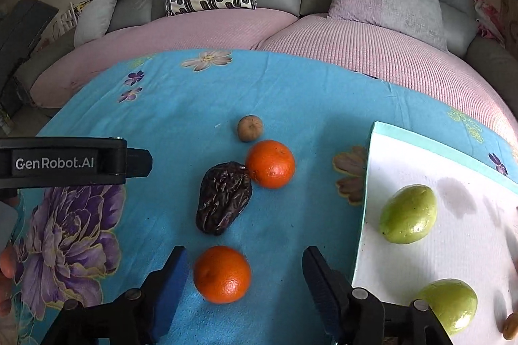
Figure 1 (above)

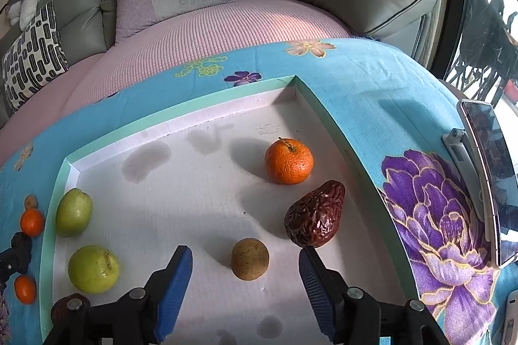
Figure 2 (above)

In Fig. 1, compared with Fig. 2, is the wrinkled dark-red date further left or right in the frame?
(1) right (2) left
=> 2
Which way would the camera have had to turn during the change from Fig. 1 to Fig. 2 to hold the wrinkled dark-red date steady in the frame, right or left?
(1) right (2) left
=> 1
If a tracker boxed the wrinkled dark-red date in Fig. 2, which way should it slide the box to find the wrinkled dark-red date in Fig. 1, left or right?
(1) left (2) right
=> 1
